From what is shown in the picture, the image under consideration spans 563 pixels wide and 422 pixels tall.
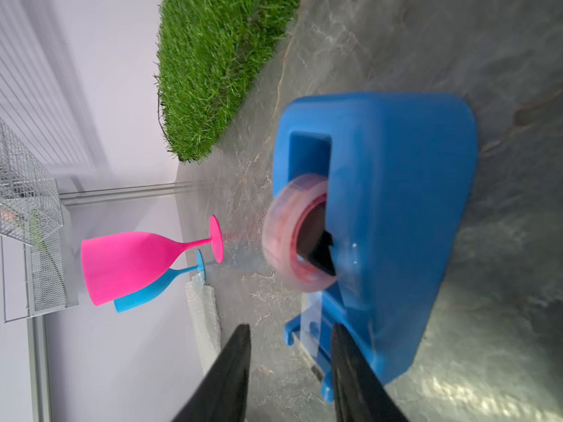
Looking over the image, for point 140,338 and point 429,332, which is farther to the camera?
point 140,338

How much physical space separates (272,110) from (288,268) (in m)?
0.14

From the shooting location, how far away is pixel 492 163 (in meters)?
0.07

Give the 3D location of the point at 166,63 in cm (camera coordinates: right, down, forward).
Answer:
(-12.8, -15.4, 26.6)

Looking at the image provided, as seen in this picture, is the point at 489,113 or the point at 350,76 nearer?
the point at 489,113

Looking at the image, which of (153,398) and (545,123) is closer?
(545,123)

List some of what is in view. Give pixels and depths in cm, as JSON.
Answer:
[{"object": "blue tape dispenser", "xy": [405, 200], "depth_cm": 6.6}]

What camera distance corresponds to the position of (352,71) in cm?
11.6

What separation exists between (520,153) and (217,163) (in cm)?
31.5

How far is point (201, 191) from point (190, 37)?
0.947ft

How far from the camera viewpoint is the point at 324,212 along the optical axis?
79mm

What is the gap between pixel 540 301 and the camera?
0.228 feet

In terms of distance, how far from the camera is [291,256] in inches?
3.29

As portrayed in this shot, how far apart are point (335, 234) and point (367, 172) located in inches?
0.81

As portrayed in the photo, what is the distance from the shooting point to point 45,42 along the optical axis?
32.0 centimetres

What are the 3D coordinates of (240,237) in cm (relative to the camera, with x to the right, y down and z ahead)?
(-5.1, 3.0, 29.8)

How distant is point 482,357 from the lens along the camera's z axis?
8.5 centimetres

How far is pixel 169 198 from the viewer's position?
0.85 m
